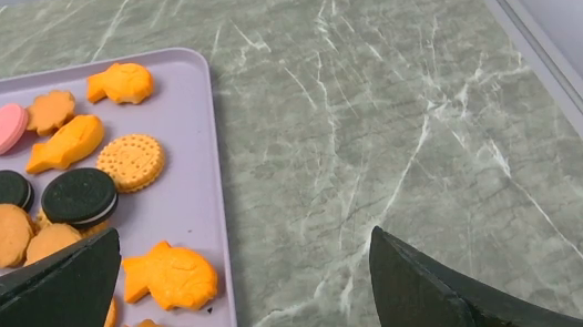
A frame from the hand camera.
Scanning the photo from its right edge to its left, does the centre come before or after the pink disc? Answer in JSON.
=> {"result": "before"}
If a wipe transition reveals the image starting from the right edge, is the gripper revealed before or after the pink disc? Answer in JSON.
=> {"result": "before"}
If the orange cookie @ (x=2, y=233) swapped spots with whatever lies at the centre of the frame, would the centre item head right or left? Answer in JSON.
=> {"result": "left"}
